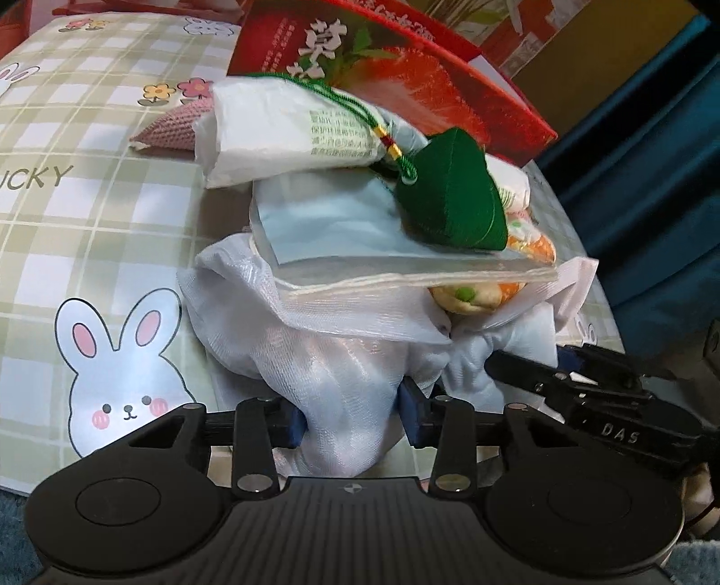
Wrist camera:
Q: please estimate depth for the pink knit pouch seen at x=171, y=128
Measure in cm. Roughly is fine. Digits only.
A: 16
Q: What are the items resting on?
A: They are on a table covered with a pale green and cream checked cloth.
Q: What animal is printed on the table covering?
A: It has cartoon white rabbits with pink cheeks printed on it.
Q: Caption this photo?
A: Black gripper jaws hold sheer white fabric beside a pile of packets and a red box.
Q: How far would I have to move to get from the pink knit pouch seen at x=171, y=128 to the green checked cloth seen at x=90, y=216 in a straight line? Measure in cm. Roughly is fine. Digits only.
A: 7
